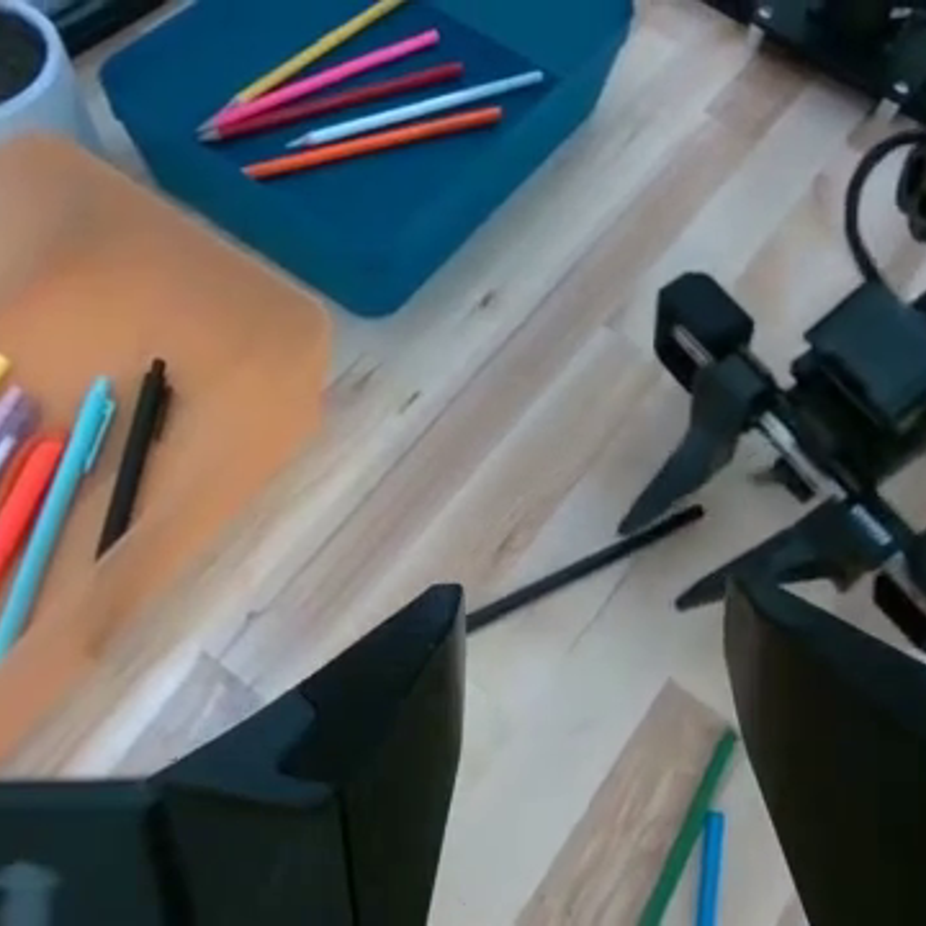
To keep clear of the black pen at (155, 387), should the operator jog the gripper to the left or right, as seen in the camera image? Right.
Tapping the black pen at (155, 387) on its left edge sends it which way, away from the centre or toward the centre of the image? Toward the centre.
